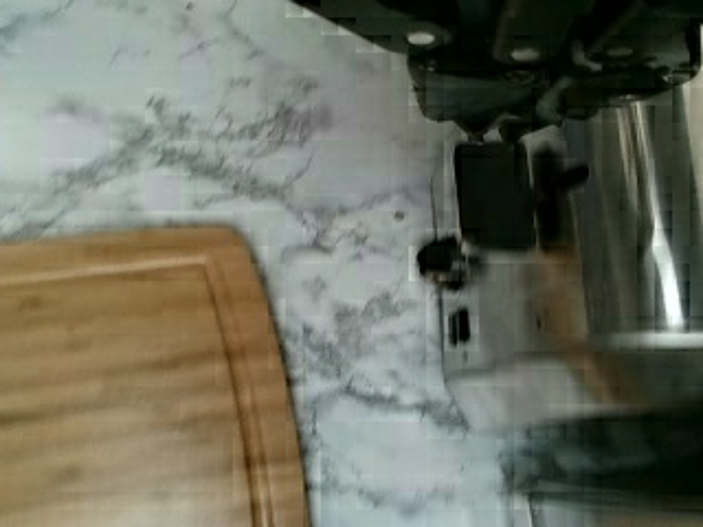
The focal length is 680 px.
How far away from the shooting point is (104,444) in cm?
32.1

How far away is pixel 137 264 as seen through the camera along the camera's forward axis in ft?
1.13

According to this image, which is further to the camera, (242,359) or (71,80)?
(71,80)

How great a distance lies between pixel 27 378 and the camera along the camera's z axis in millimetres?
324

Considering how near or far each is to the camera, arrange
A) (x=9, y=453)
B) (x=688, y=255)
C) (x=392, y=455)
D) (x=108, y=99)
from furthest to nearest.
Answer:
(x=108, y=99) → (x=392, y=455) → (x=9, y=453) → (x=688, y=255)

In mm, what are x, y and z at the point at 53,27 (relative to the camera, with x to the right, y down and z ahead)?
(-168, -134, 390)

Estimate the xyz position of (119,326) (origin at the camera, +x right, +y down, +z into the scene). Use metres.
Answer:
(-0.113, 0.030, 0.335)

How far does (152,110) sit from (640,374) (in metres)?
0.29

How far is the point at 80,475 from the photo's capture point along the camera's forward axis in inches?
12.47

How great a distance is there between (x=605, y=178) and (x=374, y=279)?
179 mm

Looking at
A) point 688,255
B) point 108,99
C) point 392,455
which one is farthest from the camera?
point 108,99

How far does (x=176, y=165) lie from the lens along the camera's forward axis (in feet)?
1.24

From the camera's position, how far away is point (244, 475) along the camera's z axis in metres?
0.33

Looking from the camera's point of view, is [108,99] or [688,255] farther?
[108,99]

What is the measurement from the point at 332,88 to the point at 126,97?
0.382 ft

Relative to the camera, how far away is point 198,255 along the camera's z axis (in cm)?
34.9

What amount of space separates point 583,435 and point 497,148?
0.21 m

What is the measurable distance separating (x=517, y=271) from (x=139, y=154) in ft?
0.73

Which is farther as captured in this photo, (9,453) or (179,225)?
(179,225)

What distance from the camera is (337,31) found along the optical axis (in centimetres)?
41.1

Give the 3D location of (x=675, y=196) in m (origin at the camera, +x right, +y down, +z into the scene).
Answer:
(0.100, -0.021, 0.207)

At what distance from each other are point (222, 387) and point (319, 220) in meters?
0.11

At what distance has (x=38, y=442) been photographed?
318 mm
